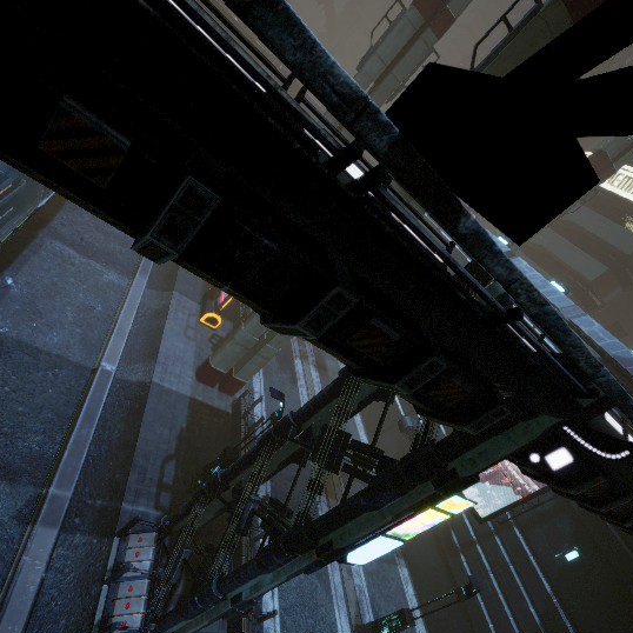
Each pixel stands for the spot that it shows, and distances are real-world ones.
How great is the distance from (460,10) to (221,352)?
20.6m

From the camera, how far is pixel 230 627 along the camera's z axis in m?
11.2

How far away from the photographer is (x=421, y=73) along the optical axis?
161 centimetres

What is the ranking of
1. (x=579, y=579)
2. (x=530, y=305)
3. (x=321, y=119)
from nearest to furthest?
(x=530, y=305)
(x=321, y=119)
(x=579, y=579)

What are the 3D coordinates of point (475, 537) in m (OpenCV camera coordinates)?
(7.25, 10.11, 17.52)

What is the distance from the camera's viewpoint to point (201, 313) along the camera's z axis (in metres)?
20.6

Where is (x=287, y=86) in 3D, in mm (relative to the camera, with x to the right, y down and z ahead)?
(-396, -3074, 5043)

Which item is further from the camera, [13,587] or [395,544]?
[13,587]

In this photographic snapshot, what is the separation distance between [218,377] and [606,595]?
16784mm

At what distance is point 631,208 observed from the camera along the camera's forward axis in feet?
104

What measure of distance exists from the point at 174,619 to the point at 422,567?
45.9ft

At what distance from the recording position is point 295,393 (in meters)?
22.4

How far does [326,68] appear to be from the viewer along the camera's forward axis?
133 cm

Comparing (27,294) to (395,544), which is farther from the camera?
(27,294)

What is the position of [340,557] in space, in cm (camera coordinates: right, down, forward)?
(47, 489, 765)

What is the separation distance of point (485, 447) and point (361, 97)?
5786 millimetres

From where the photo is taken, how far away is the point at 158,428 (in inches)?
555

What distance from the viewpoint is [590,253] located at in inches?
1326

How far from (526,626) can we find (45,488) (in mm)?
17897

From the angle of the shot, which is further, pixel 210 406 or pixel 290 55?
pixel 210 406

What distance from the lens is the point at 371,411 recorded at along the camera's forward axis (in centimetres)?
2590

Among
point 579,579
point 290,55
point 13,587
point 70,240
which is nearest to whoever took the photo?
point 290,55

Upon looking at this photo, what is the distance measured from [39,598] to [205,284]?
16.8 metres
